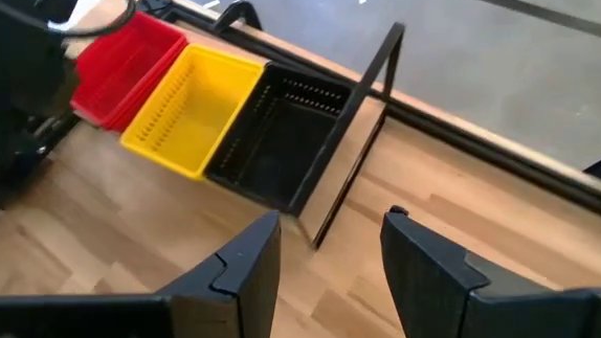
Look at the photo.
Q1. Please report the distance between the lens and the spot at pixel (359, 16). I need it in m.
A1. Approximately 1.77m.

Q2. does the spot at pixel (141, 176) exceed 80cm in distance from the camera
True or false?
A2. False.

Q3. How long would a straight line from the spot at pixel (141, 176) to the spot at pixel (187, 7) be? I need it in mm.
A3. About 316mm, straight-line.

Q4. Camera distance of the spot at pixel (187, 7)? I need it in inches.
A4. Looks like 24in.

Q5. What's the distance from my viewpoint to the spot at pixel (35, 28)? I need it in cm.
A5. That's 26cm.

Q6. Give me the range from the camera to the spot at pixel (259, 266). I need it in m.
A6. The camera is 0.07m from the spot at pixel (259, 266).

